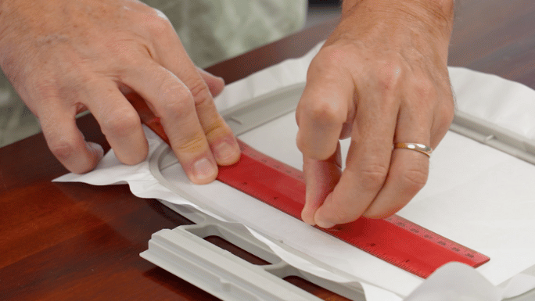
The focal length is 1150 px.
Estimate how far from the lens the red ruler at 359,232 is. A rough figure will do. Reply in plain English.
In this image, the depth of the red ruler at 359,232 is roughly 72 cm.
